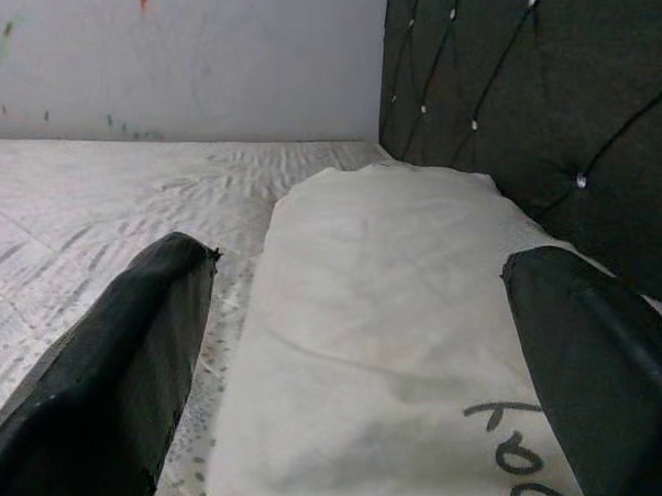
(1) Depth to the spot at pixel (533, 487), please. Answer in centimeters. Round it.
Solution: 18 centimeters.
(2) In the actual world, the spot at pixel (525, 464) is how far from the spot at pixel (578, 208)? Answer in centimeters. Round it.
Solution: 38 centimeters.
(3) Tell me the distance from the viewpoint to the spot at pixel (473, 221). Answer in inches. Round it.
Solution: 15 inches.
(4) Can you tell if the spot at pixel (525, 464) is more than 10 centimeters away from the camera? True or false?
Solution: True.
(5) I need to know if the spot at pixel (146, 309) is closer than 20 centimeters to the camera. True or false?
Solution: True.
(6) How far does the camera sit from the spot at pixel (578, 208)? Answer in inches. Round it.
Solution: 19 inches.
